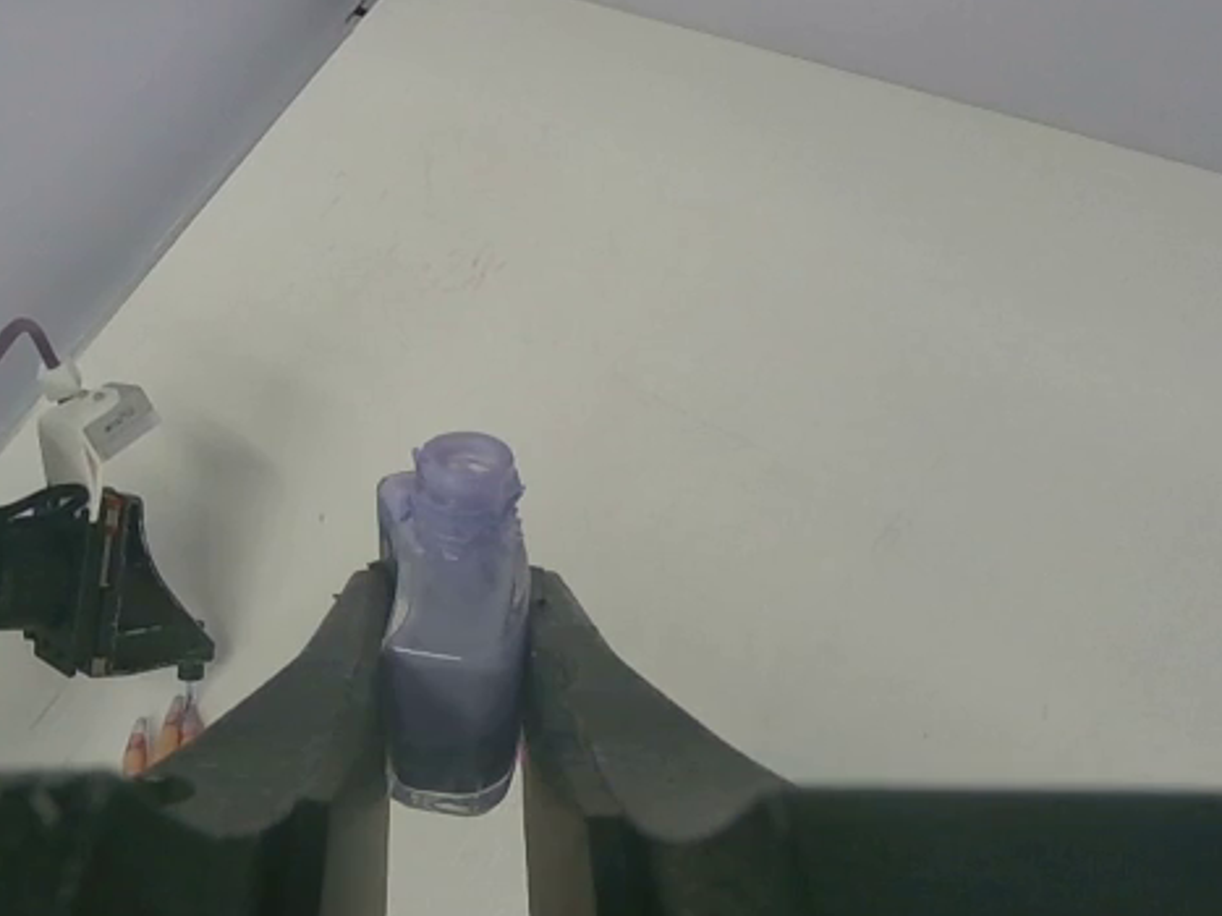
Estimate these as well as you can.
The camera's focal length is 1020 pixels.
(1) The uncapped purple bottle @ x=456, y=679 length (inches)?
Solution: 1.9
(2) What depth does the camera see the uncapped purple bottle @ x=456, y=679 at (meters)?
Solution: 0.117
